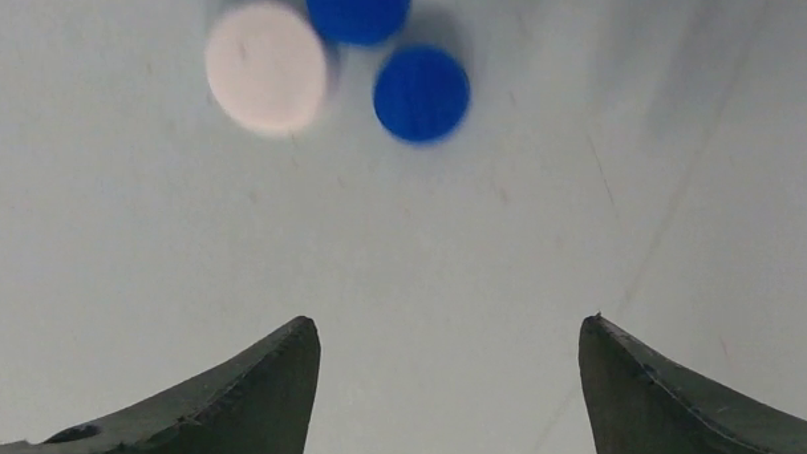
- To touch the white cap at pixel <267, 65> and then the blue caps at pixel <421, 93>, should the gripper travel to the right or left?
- Right
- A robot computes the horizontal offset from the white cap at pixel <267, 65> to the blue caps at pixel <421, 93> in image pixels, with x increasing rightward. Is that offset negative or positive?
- Positive
